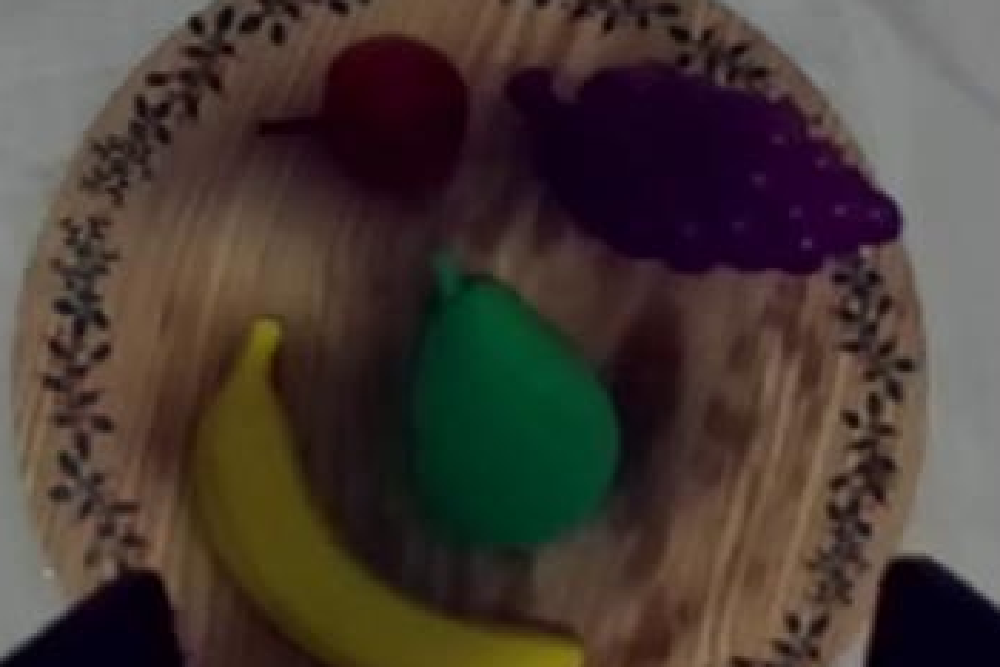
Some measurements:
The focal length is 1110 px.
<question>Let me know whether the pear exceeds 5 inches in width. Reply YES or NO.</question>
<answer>NO</answer>
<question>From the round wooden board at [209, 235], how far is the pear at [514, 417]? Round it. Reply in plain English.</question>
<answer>That's roughly 5 inches.</answer>
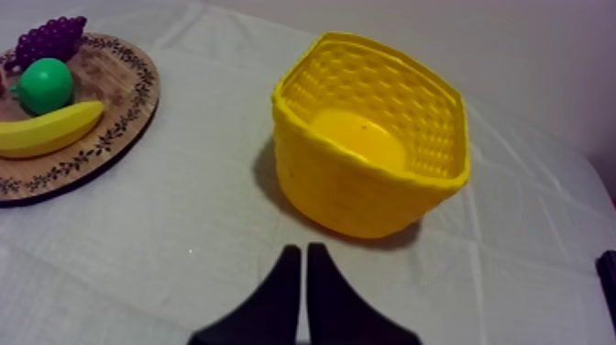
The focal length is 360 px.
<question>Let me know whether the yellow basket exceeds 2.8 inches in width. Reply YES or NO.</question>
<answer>YES</answer>
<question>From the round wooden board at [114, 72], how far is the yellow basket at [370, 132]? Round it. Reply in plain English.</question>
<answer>That's roughly 13 inches.</answer>
